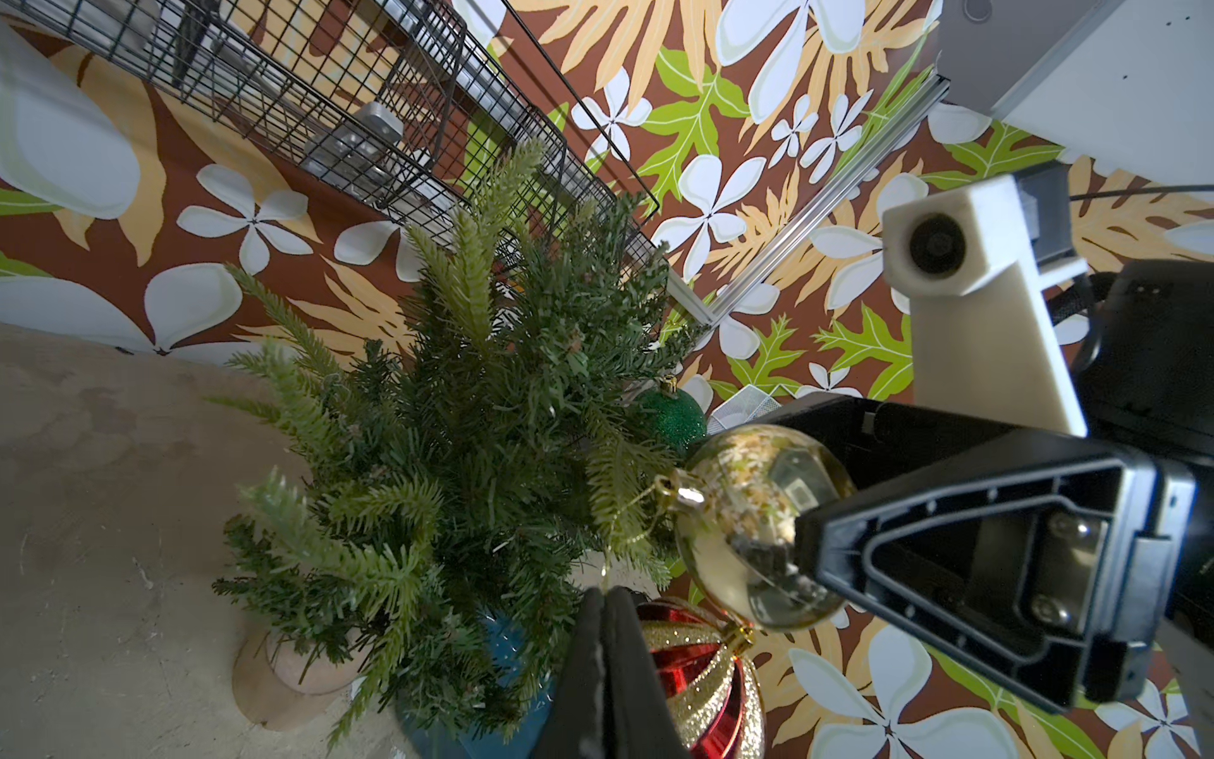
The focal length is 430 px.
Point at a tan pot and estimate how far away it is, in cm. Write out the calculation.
Position in the image: (280, 699)
Opposite edges: (233, 672), (340, 692)
Size in the image = √((340 − 233)² + (692 − 672)²) = 109 px
Actual size ≈ 7.3 cm
Distance = focal length × actual size ÷ size in the image = 430 × 7.3 ÷ 109 = 28.8 cm
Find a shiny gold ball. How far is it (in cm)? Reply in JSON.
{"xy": [760, 472], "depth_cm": 12.4}
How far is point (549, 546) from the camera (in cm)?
22.2
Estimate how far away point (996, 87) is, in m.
0.712
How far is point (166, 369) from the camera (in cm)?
40.5
